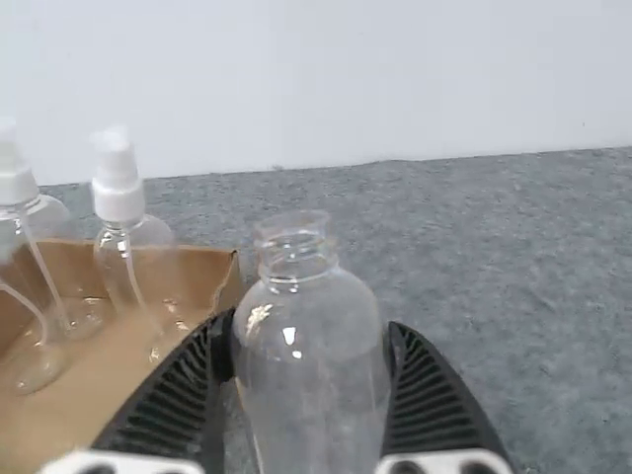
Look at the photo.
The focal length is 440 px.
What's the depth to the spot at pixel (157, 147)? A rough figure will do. About 47 centimeters.
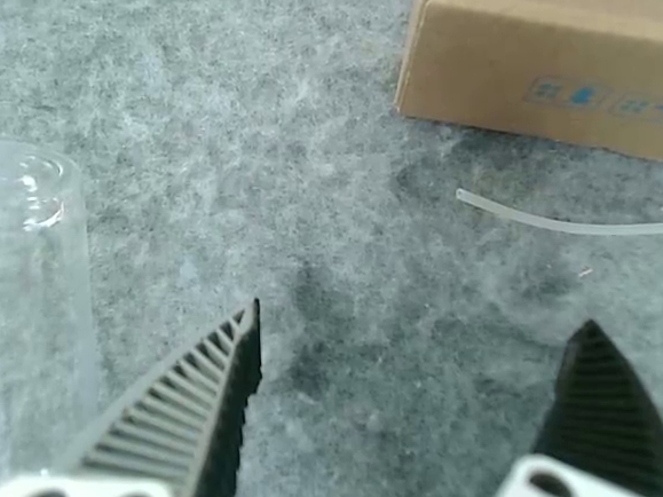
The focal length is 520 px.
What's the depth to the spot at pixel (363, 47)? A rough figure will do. About 17 centimeters.
